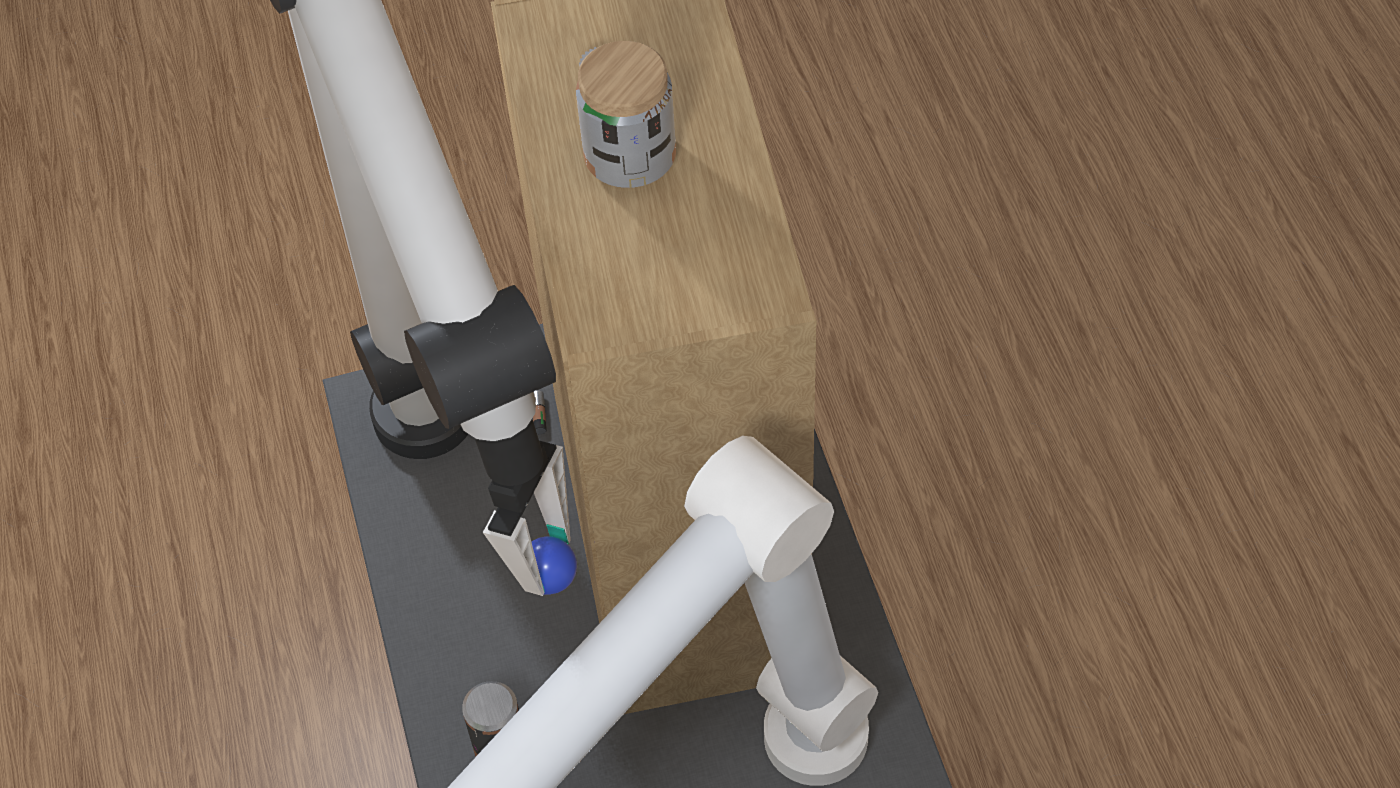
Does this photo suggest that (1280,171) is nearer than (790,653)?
No

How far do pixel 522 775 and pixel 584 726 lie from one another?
60mm

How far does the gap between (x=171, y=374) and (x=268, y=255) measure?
27.6 centimetres

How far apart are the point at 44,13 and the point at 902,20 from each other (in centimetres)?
158.7

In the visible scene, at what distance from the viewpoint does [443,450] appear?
2372 millimetres

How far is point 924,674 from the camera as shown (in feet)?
10.437

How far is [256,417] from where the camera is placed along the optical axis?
3475mm

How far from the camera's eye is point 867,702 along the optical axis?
2.075 m

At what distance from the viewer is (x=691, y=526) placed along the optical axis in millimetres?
1688

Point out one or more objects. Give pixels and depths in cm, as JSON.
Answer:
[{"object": "ball", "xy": [554, 563], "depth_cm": 195.7}, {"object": "jar", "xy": [626, 114], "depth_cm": 169.3}]

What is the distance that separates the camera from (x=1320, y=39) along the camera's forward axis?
384.8cm

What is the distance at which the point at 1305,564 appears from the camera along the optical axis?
3.262 meters

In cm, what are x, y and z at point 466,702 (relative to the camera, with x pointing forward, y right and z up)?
(206.6, -22.4, -29.7)

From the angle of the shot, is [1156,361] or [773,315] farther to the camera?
[1156,361]

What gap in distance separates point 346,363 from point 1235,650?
1480mm

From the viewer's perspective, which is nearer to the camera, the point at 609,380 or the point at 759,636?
the point at 609,380

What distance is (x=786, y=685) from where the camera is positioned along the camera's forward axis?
2.003 m

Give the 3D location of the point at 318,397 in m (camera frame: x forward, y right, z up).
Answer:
(3.492, -0.620, -0.006)
